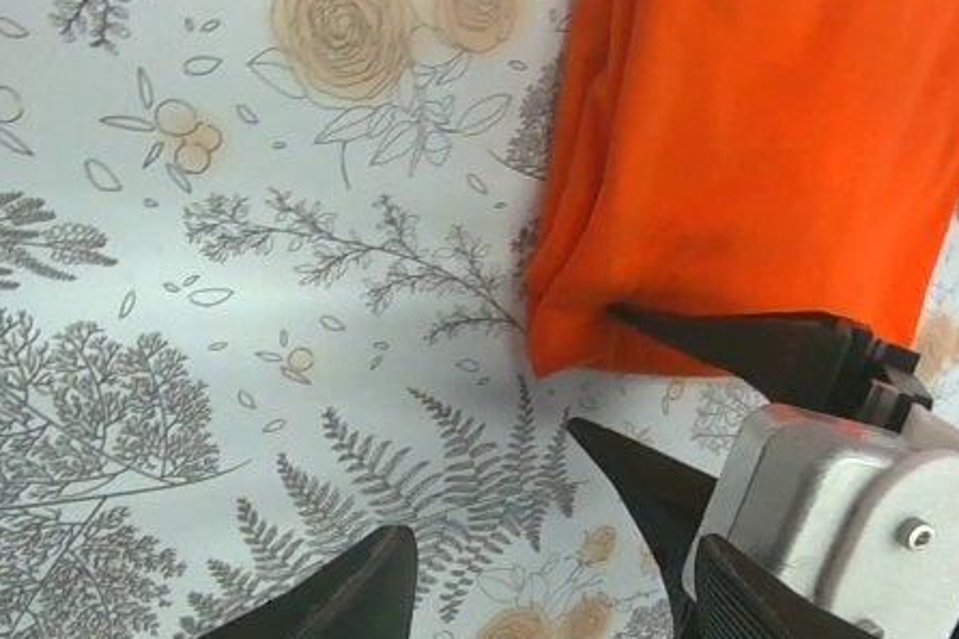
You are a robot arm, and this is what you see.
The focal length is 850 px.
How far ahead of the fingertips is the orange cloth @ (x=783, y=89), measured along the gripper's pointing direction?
8 inches
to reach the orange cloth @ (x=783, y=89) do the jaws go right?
Yes
